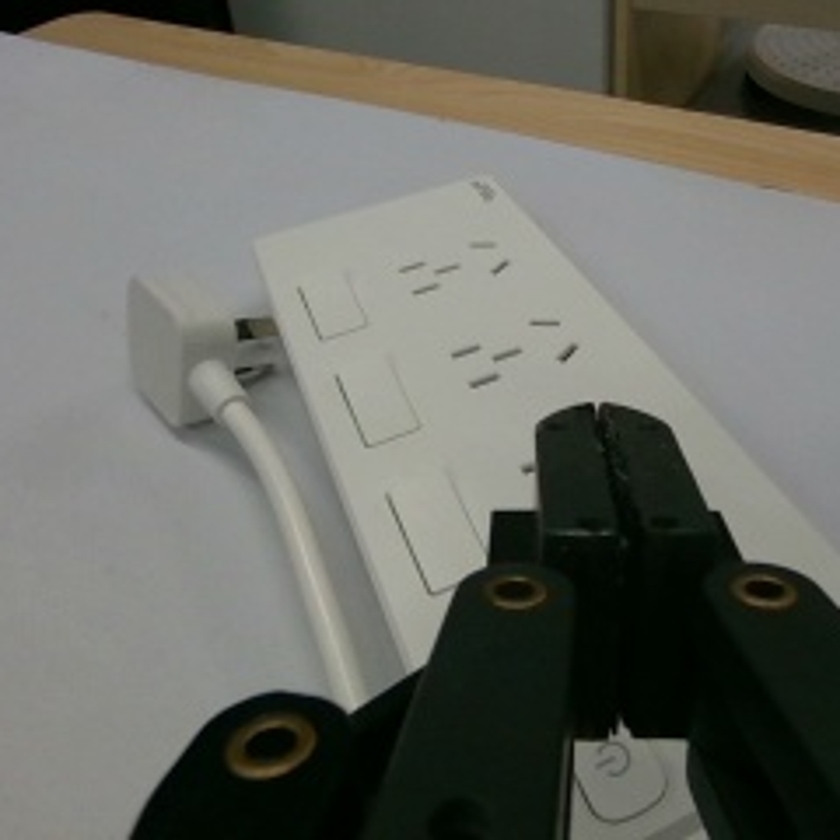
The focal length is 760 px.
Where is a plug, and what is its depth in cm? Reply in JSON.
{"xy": [183, 330], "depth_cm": 19.6}
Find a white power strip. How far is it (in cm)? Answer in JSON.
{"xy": [453, 330], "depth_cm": 20.5}
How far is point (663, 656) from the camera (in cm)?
7.7
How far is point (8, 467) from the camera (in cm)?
21.3
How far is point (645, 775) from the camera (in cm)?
12.1
